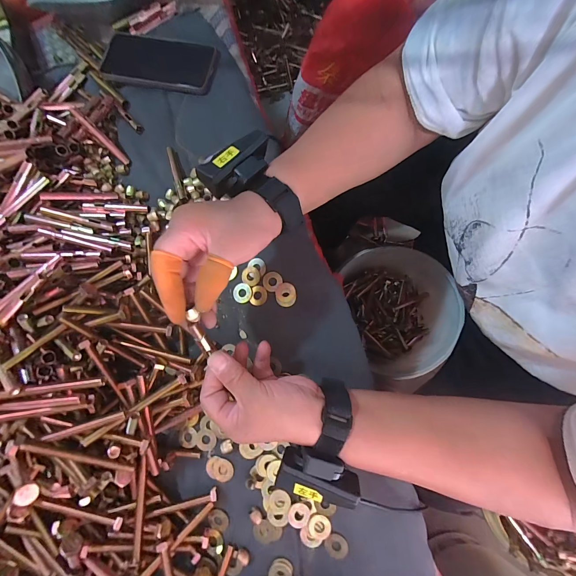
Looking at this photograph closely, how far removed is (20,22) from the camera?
476 millimetres

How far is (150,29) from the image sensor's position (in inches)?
17.25

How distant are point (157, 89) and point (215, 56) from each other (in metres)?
0.094

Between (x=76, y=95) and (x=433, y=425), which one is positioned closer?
(x=433, y=425)

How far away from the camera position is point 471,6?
8.15 inches

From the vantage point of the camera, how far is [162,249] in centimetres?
21.6

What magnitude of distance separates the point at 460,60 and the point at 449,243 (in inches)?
7.11

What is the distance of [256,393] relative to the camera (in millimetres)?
246

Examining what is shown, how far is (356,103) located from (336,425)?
0.300 m

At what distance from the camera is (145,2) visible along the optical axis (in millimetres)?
459

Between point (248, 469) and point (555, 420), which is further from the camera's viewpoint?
point (248, 469)

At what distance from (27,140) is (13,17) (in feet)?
0.993

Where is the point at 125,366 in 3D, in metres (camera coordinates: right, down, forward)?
(-0.201, 0.097, 0.354)

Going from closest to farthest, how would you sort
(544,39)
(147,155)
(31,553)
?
(544,39), (31,553), (147,155)

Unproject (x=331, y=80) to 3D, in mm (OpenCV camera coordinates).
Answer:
(66, -312, 430)

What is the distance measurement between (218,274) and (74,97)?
42.6 centimetres

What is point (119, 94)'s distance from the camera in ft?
1.381

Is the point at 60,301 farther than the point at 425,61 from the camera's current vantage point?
Yes

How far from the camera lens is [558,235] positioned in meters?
0.220

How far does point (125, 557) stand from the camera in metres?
0.306

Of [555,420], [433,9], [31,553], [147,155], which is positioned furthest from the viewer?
[147,155]

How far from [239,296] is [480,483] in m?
0.293

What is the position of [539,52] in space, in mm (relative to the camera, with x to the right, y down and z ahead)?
(163, -153, 186)
